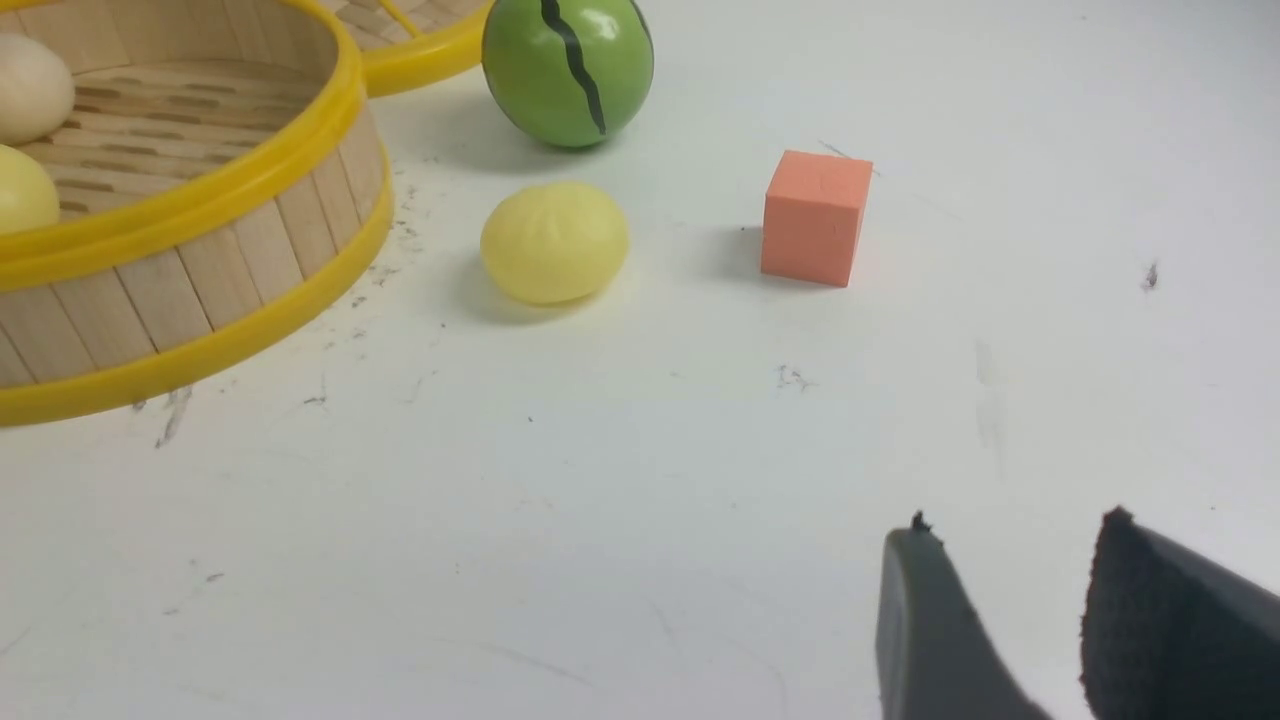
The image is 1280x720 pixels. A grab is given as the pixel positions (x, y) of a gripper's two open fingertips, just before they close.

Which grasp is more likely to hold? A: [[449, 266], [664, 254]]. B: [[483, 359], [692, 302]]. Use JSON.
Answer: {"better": "A", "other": "misses"}

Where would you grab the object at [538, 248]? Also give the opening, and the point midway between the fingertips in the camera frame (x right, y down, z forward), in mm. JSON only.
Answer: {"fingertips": [[442, 282], [669, 250]], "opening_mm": 86, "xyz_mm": [-38, -41, 340]}

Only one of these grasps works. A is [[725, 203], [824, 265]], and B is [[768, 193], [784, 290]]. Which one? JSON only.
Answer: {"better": "B", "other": "finger_hits_object"}

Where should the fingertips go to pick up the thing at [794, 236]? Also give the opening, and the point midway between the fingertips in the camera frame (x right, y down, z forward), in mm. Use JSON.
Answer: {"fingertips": [[754, 220], [883, 258]], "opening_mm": 54, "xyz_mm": [60, -53, 348]}

